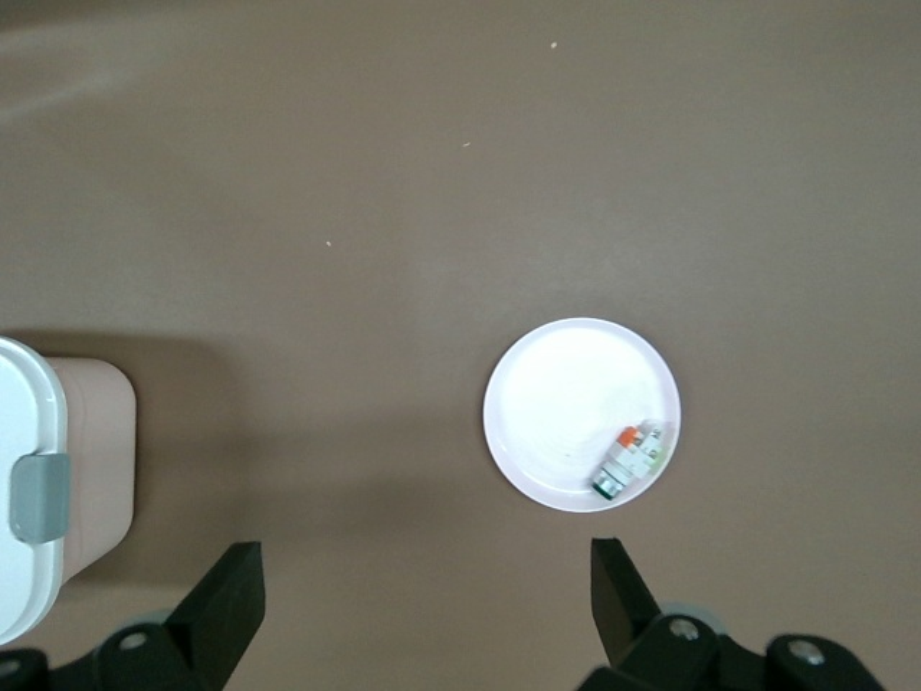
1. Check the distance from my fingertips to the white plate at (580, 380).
399mm
